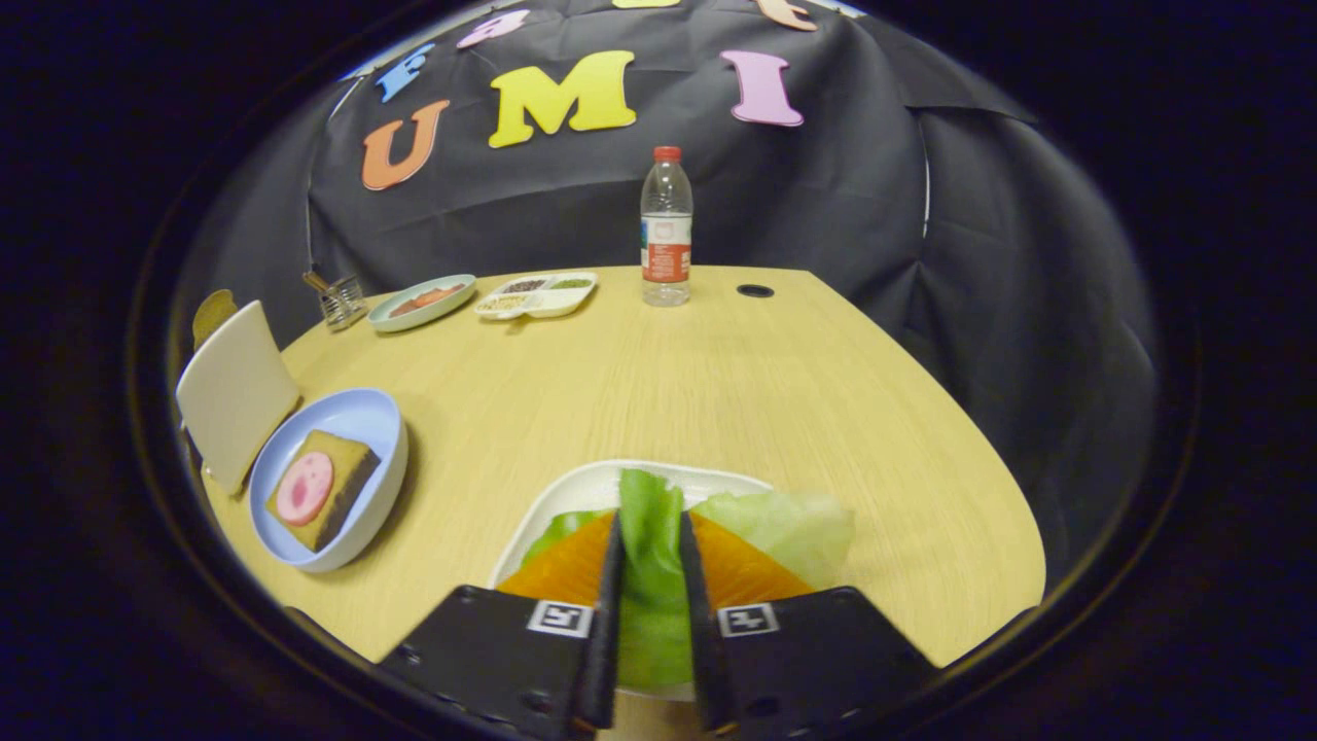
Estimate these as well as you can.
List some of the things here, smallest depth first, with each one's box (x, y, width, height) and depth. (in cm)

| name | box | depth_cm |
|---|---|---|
| white divided plate | [489, 460, 284, 242] | 16.9 |
| clear plastic bottle | [641, 146, 52, 161] | 32.5 |
| white divided plate | [475, 272, 123, 48] | 41.4 |

